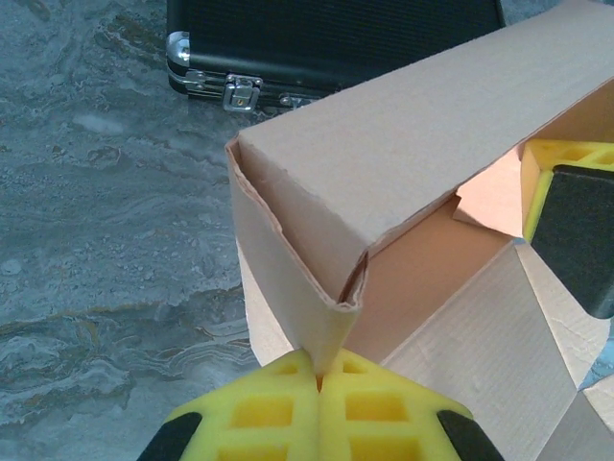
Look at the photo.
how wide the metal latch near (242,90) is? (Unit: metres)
0.025 m
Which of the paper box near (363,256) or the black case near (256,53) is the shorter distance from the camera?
The paper box
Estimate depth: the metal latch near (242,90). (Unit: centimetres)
27.4 cm
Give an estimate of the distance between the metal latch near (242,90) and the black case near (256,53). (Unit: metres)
0.028 m
